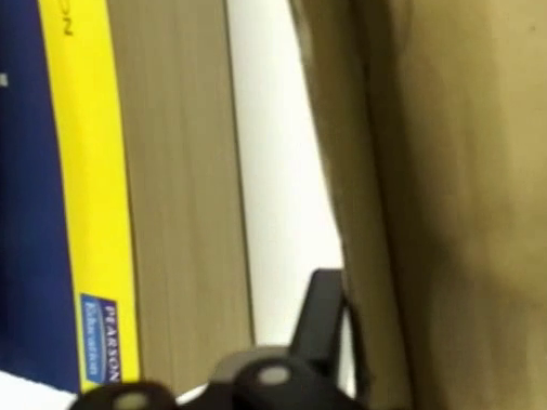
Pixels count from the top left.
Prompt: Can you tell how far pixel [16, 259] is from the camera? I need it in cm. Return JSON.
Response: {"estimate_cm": 24.7}

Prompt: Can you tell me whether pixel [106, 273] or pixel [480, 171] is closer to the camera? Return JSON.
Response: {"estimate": "pixel [480, 171]"}

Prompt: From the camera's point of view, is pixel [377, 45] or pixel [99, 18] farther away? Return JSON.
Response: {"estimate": "pixel [99, 18]"}

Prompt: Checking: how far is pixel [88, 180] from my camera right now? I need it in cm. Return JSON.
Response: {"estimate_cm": 22.0}

